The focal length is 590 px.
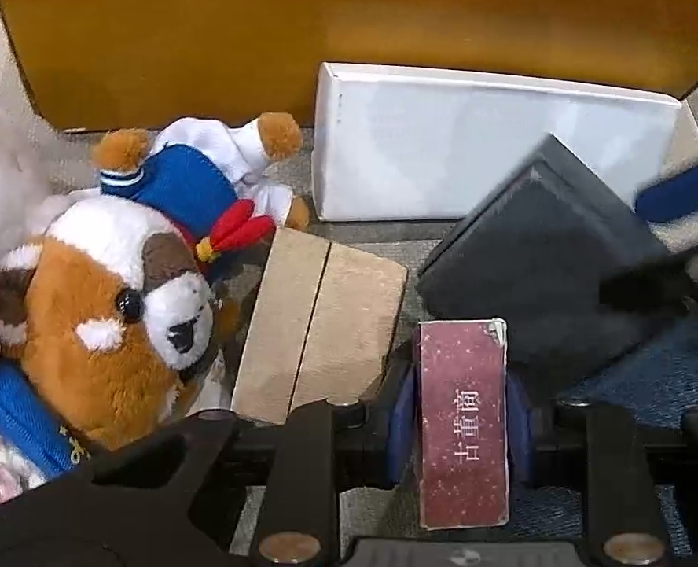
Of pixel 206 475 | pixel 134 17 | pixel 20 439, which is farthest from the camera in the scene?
pixel 134 17

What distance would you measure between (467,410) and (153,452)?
72mm

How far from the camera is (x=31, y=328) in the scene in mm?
126

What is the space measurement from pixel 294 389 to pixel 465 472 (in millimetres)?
58

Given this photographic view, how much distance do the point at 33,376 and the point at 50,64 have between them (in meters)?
0.114

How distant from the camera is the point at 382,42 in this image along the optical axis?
0.187 metres

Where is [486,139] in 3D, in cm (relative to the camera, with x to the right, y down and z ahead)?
(5.0, -5.4, 20.9)

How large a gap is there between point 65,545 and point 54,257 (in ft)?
0.278

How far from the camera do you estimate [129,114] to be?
0.214m

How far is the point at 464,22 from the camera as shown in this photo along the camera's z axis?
17.9cm

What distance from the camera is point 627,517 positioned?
6.3 centimetres

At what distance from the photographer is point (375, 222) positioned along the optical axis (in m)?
0.225

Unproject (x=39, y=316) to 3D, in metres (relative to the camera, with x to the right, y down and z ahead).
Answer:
(-0.075, 0.009, 0.126)

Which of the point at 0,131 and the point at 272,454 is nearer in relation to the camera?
the point at 272,454

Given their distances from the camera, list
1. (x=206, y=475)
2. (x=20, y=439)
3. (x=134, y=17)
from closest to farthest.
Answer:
(x=206, y=475)
(x=20, y=439)
(x=134, y=17)

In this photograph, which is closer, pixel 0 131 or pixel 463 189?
pixel 0 131

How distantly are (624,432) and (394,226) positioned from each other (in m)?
0.153

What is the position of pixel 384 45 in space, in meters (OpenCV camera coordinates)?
(0.010, -0.081, 0.189)

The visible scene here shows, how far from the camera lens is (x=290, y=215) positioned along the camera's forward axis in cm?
19.3

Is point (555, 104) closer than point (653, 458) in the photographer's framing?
No

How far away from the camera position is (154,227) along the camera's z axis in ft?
0.473

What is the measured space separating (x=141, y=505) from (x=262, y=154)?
0.420ft

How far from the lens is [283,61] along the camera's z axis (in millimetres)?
194
